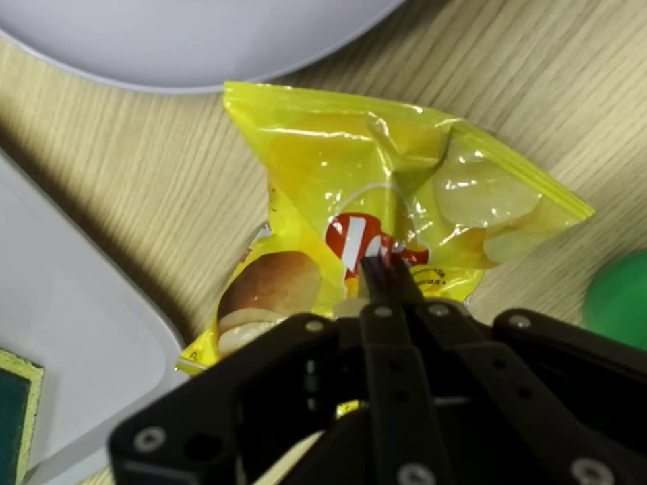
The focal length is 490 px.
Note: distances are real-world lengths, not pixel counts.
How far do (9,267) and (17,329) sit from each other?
1.62 inches

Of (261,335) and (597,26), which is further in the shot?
(597,26)

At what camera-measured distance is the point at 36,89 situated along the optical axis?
21.8 cm

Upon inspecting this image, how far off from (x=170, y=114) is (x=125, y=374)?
154mm

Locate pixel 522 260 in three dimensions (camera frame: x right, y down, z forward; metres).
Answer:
(0.084, 0.008, 0.216)

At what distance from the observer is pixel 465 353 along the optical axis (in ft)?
0.345

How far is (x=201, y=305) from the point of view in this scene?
0.824ft

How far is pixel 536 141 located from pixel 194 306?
0.175m

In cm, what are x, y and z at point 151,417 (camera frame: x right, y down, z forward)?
(-3.2, 3.3, 9.0)

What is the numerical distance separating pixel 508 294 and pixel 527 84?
0.292 ft

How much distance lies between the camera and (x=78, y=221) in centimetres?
24.2

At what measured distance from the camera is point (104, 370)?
27.8 cm

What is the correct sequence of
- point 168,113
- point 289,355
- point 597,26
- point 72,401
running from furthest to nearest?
point 72,401 > point 168,113 > point 597,26 > point 289,355

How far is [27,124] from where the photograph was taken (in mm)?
225

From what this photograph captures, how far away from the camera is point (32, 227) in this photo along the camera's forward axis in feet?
0.799

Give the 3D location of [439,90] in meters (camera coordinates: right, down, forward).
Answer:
(0.044, -0.059, 0.193)

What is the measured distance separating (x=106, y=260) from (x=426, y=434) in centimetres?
19.0

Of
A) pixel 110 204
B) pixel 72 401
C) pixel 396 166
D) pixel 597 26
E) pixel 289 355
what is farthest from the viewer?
pixel 72 401

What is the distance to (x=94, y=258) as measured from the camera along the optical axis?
22.7 cm

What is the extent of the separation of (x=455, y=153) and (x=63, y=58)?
16.1 cm

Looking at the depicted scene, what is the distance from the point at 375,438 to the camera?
0.078 metres

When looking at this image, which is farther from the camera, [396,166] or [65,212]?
[65,212]

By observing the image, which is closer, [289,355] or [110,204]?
[289,355]
